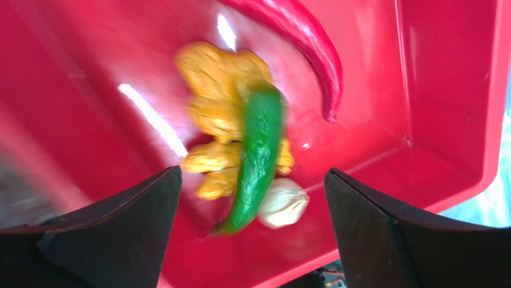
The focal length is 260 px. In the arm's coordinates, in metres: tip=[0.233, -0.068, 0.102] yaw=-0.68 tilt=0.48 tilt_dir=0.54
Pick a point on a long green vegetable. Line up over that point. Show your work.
Long green vegetable: pixel (263, 110)
Going straight down, the gripper lands at: (243, 148)
Gap right in the image ≈ 0.015 m
Gap up in the image ≈ 0.025 m
Image right, in the arm's axes = (cos(yaw), sin(yaw)) = (cos(-0.68), sin(-0.68)) = (0.778, -0.629)
Image up, in the arm's axes = (-sin(yaw), cos(yaw)) = (0.629, 0.778)
Move = gap right * image right + gap up * image up = 0.015 * (0.778, -0.629) + 0.025 * (0.629, 0.778) = (0.027, 0.010) m
New position = tip + move = (0.233, -0.068) + (0.027, 0.010) = (0.260, -0.058) m
Length of the move = sqrt(0.027^2 + 0.010^2) = 0.029 m
Lined up to begin with (within 0.02 m)? 0.029 >= 0.02, so no
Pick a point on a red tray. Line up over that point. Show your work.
Red tray: pixel (91, 137)
Going straight down, the gripper lands at: (243, 148)
Gap right in the image ≈ -0.106 m
Gap up in the image ≈ 0.007 m
Image right, in the arm's axes = (cos(yaw), sin(yaw)) = (cos(-0.68), sin(-0.68)) = (0.778, -0.629)
Image up, in the arm's axes = (-sin(yaw), cos(yaw)) = (0.629, 0.778)
Move = gap right * image right + gap up * image up = -0.106 * (0.778, -0.629) + 0.007 * (0.629, 0.778) = (-0.078, 0.072) m
New position = tip + move = (0.233, -0.068) + (-0.078, 0.072) = (0.155, 0.004) m
Length of the move = sqrt((-0.078)^2 + 0.072^2) = 0.106 m
Lined up to begin with (within 0.02 m)? 0.106 >= 0.02, so no
